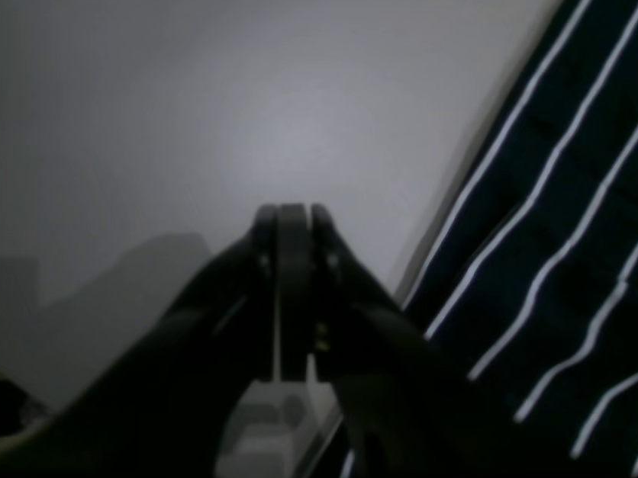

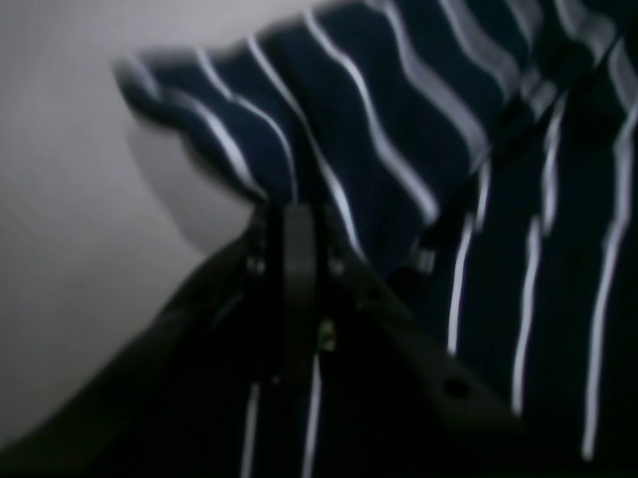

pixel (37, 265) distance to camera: 18.9 centimeters.
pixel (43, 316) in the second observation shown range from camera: 18.8 centimeters.
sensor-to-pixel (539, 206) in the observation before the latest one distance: 19.5 centimeters.
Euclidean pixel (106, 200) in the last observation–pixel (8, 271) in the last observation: 6.0 centimeters.
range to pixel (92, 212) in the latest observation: 19.1 centimeters.
